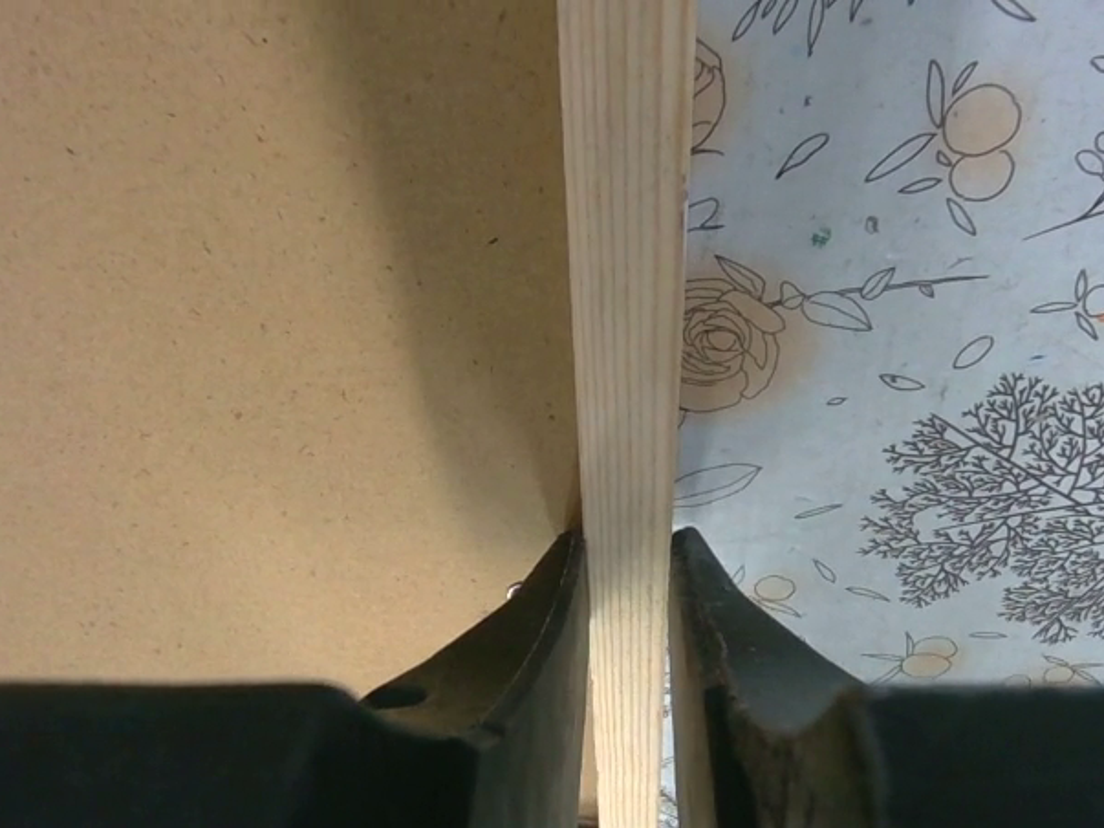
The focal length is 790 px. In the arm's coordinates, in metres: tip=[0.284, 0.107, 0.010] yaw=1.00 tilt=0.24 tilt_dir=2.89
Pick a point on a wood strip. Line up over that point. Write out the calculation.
Wood strip: at (627, 37)
Spot straight below the gripper: (627, 545)
Gap right in the picture ≈ 0.001 m
Gap up in the picture ≈ 0.087 m
Picture right, in the arm's axes = (cos(yaw), sin(yaw)) = (cos(1.00), sin(1.00)) = (0.540, 0.841)
Picture up, in the arm's axes = (-sin(yaw), cos(yaw)) = (-0.841, 0.540)
Move = gap right * picture right + gap up * picture up = 0.001 * (0.540, 0.841) + 0.087 * (-0.841, 0.540) = (-0.073, 0.048) m
Target = tip + move = (0.284, 0.107) + (-0.073, 0.048) = (0.211, 0.155) m
Length of the move = sqrt((-0.073)^2 + 0.048^2) = 0.087 m
Lined up to begin with (within 0.02 m)? 0.087 >= 0.02, so no
